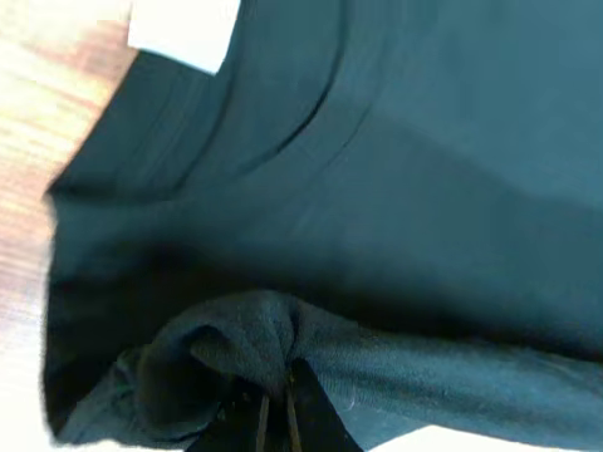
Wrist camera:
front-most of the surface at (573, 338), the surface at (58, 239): The surface at (58, 239).
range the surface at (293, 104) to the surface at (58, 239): 0.113 m.
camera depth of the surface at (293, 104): 0.173 m.
